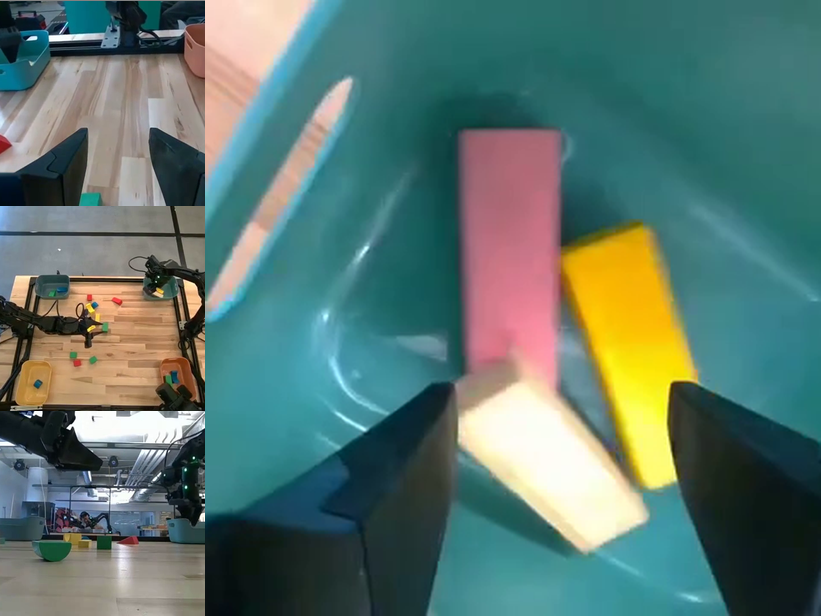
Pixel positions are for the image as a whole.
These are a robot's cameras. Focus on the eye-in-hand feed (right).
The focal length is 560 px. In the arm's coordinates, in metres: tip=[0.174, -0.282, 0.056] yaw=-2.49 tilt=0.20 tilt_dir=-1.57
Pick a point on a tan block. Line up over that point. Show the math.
Tan block: pixel (546, 453)
Going straight down, the gripper lands at: (546, 362)
Error right in the image ~ 0.000 m
Error up in the image ~ -0.023 m
Image right, in the arm's axes = (cos(yaw), sin(yaw)) = (cos(-2.49), sin(-2.49)) = (-0.795, -0.606)
Image up, in the arm's axes = (-sin(yaw), cos(yaw)) = (0.606, -0.795)
Move = error right * image right + error up * image up = 0.000 * (-0.795, -0.606) + (-0.023) * (0.606, -0.795) = (-0.014, 0.018) m
Target = tip + move = (0.174, -0.282) + (-0.014, 0.018) = (0.160, -0.264) m
Length of the move = sqrt((-0.014)**2 + 0.018**2) = 0.023 m
Lined up before the move (within 0.02 m)? 0.023 >= 0.02, so no
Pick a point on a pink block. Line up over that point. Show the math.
Pink block: pixel (510, 234)
Going straight down, the gripper lands at: (546, 362)
Error right in the image ~ -0.008 m
Error up in the image ~ 0.030 m
Image right, in the arm's axes = (cos(yaw), sin(yaw)) = (cos(-2.49), sin(-2.49)) = (-0.795, -0.606)
Image up, in the arm's axes = (-sin(yaw), cos(yaw)) = (0.606, -0.795)
Move = error right * image right + error up * image up = -0.008 * (-0.795, -0.606) + 0.030 * (0.606, -0.795) = (0.025, -0.019) m
Target = tip + move = (0.174, -0.282) + (0.025, -0.019) = (0.199, -0.301) m
Length of the move = sqrt(0.025**2 + (-0.019)**2) = 0.031 m
Lined up before the move (within 0.02 m)? 0.031 >= 0.02, so no
